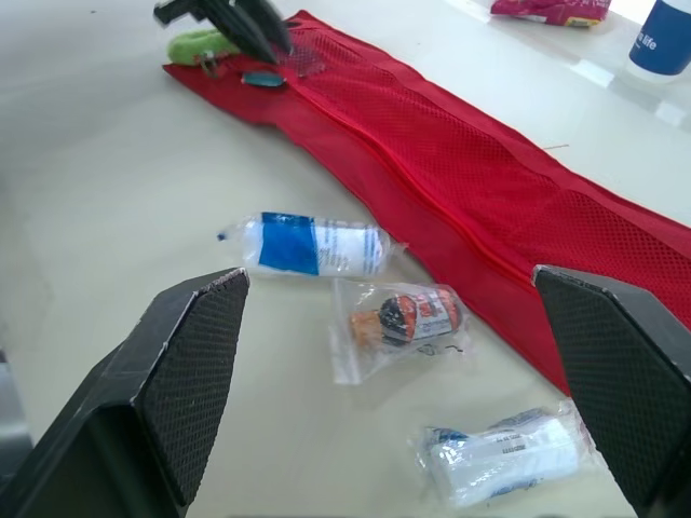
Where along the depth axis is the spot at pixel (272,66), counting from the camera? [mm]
364
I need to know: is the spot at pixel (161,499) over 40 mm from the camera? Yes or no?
yes
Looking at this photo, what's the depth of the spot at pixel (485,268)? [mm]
270
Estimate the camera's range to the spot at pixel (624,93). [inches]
18.6
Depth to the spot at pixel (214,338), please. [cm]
8.1
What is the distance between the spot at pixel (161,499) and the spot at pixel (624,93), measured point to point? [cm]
58.0
